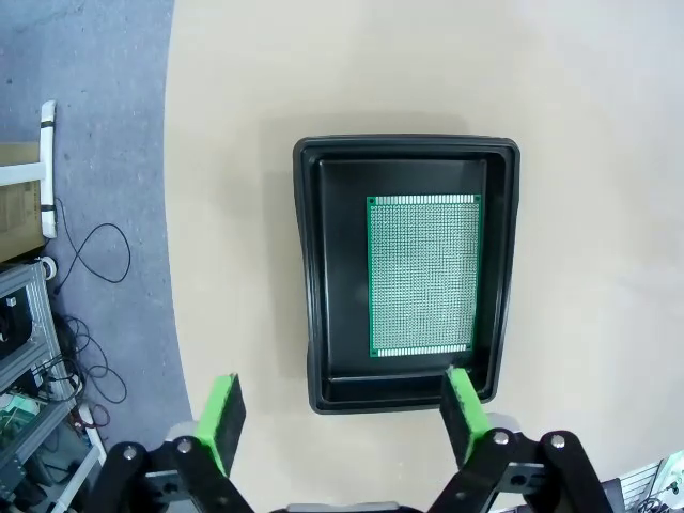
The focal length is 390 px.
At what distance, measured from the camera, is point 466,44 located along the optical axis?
22.3 cm

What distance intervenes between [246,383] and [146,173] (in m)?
1.015

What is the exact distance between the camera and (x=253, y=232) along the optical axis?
0.841 ft

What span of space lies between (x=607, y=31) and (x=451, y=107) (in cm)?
16.4

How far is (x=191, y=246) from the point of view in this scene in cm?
25.8

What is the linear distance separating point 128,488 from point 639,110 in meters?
0.389

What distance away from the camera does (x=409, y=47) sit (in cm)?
22.4

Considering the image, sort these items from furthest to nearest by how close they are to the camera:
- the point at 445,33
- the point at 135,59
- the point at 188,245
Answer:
the point at 135,59 > the point at 188,245 > the point at 445,33

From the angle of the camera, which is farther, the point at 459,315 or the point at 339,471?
the point at 339,471

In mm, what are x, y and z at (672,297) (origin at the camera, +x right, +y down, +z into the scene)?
(328, 35, 281)

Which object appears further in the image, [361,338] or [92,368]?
[92,368]

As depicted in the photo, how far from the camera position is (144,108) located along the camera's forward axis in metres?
1.016

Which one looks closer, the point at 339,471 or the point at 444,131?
the point at 444,131

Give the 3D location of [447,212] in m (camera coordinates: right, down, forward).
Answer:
(0.071, -0.033, 0.251)

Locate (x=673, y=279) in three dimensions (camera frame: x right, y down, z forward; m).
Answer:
(0.323, 0.017, 0.275)

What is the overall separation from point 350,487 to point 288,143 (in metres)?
0.306

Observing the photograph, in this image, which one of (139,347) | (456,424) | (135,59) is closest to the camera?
(456,424)

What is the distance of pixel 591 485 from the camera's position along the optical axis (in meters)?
0.070

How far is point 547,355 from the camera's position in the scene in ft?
0.950

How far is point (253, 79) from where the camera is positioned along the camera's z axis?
0.749 feet

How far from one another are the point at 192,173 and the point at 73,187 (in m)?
1.178

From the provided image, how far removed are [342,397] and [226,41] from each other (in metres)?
0.262

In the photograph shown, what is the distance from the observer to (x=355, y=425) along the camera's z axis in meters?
0.302
